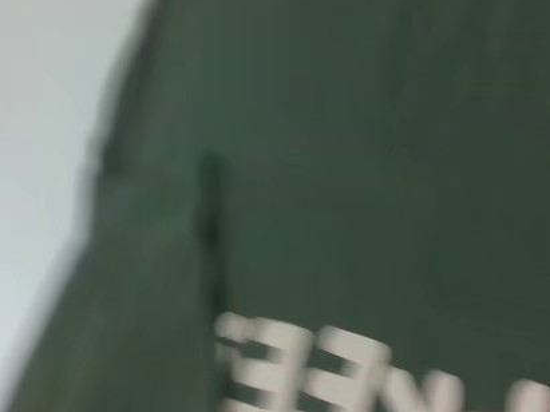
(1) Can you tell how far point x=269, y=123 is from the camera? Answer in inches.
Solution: 17.2 inches
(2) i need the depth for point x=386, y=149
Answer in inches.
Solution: 15.0 inches
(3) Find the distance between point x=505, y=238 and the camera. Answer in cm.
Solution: 32.2 centimeters
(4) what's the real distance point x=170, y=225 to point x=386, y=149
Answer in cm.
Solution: 13.5 centimeters
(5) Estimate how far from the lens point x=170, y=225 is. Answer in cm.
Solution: 44.9 centimeters
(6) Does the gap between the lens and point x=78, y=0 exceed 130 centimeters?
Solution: No
